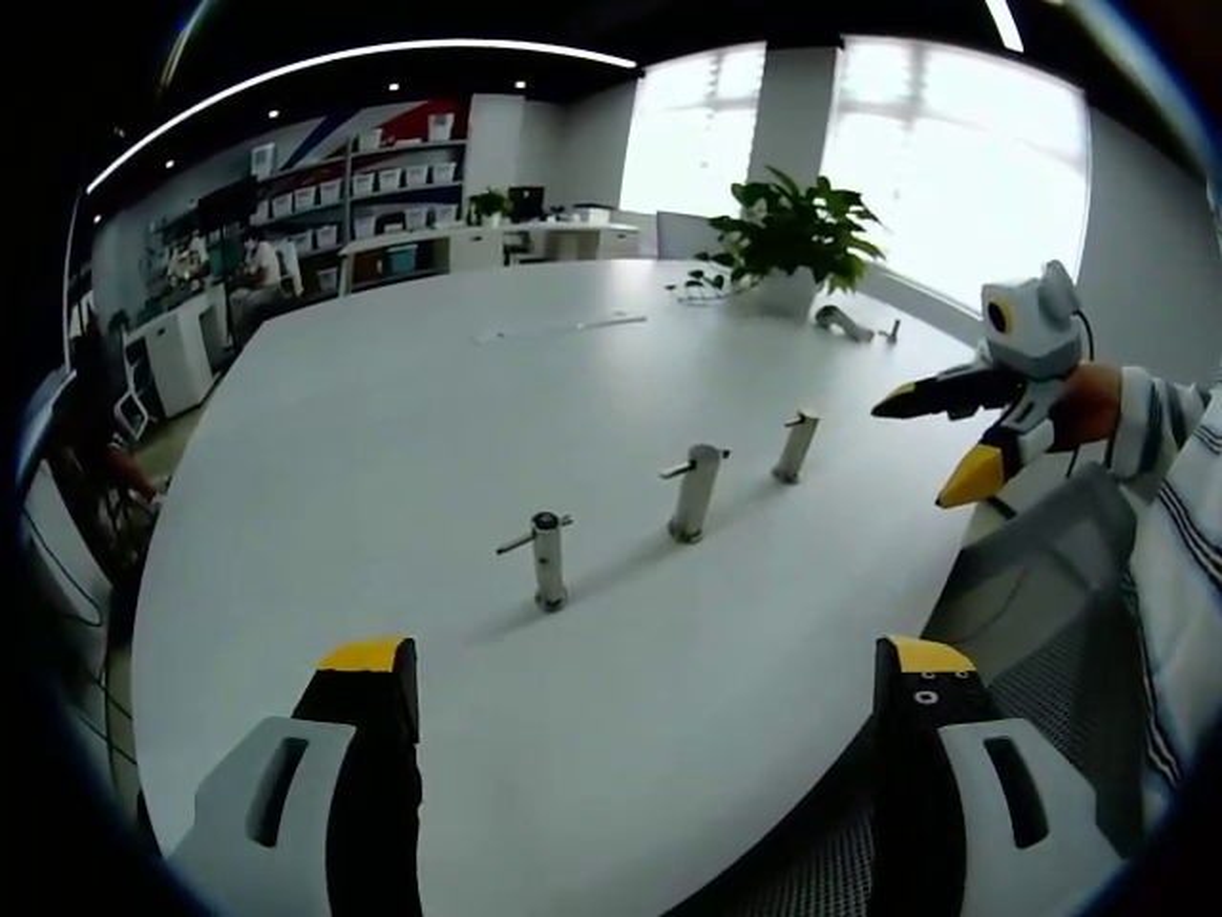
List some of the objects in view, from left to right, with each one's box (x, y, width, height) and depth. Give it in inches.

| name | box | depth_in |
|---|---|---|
| white storage bin | [378, 168, 25, 23] | 122.1 |
| white storage bin | [405, 206, 25, 25] | 140.8 |
| white storage bin | [432, 204, 26, 23] | 147.5 |
| green potted plant | [468, 187, 44, 40] | 101.3 |
| black computer monitor | [508, 185, 36, 37] | 118.1 |
| metal cylinder with pin | [661, 443, 70, 101] | 9.2 |
| green potted plant | [685, 166, 199, 155] | 29.8 |

